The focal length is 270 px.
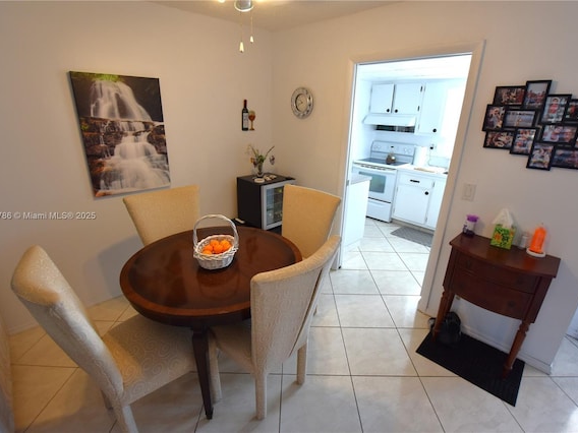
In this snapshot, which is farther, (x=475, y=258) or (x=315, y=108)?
(x=315, y=108)

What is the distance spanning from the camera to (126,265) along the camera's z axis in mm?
1512

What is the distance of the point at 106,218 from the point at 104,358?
1.51m

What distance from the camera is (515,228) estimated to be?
1.73 m

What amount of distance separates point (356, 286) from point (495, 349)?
3.72 feet

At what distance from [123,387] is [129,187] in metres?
1.57

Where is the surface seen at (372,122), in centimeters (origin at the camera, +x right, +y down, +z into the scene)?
(139, -156, 450)

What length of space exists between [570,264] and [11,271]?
3.64 metres

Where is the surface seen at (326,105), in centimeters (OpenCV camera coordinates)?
(35, -104, 254)

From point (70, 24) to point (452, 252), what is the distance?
2895 mm

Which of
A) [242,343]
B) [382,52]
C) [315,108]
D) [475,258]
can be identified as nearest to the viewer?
[242,343]

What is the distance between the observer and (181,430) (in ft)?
4.72

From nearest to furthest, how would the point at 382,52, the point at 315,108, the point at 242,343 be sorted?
the point at 242,343, the point at 382,52, the point at 315,108

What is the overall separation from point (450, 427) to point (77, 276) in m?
2.75

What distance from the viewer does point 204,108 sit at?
8.31 feet

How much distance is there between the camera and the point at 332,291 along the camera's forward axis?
2.61 m

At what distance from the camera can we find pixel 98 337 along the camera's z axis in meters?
1.07

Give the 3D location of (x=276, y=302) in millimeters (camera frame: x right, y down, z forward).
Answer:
(-51, 344, 1092)

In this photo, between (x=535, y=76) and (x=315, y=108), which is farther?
(x=315, y=108)

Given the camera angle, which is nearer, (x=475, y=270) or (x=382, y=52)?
(x=475, y=270)

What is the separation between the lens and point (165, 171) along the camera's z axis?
2.39 metres

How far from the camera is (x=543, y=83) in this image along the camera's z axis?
1486 millimetres

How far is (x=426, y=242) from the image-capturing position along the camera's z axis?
3694mm
